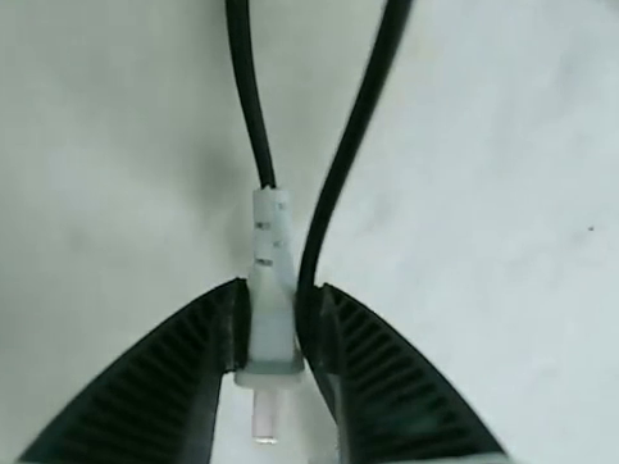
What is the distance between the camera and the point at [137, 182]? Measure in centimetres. 13.3 cm
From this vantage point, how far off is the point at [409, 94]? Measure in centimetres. 12.2 cm
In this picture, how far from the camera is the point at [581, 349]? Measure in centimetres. 15.3 cm
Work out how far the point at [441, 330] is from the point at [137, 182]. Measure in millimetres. 85 mm
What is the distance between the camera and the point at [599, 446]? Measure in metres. 0.170 m
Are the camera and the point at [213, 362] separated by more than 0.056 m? yes
